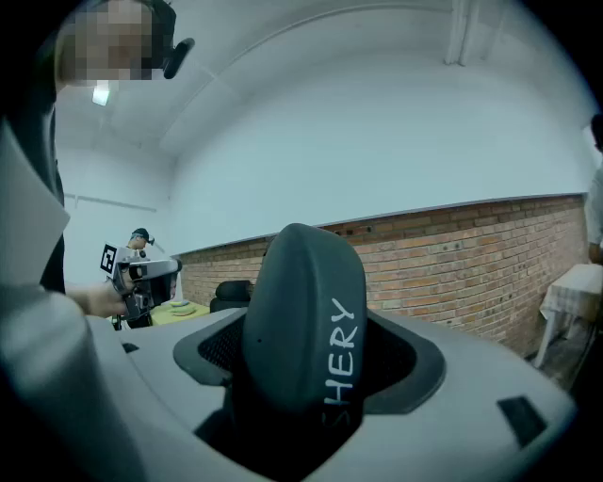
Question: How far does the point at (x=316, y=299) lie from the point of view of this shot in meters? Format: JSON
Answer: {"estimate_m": 0.067}

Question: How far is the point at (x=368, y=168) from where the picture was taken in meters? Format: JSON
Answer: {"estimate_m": 0.701}

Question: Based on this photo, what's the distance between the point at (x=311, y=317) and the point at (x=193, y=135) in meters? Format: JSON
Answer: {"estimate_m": 3.058}

